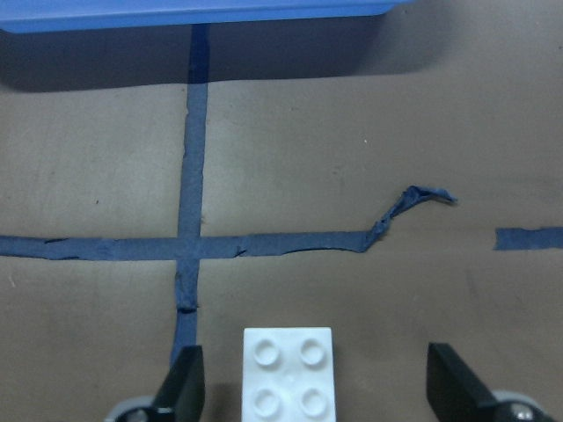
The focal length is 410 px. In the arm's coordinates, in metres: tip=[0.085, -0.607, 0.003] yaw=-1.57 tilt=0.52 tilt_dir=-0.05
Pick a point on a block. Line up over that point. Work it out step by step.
Block: pixel (288, 377)
Where the gripper would land: (313, 358)
Offset right in the image ≈ -0.010 m
Offset up in the image ≈ -0.007 m
Image right, in the arm's axes = (cos(yaw), sin(yaw)) = (cos(-1.57), sin(-1.57)) = (0.001, -1.000)
Image up, in the arm's axes = (-sin(yaw), cos(yaw)) = (1.000, 0.001)
Move = offset right · image right + offset up · image up = -0.010 · (0.001, -1.000) + (-0.007) · (1.000, 0.001) = (-0.007, 0.010) m
Goal = tip + move = (0.085, -0.607) + (-0.007, 0.010) = (0.078, -0.597) m
Distance to move = √((-0.007)² + 0.010²) = 0.012 m
Lined up already (within 0.02 m)? 0.012 < 0.02, so yes
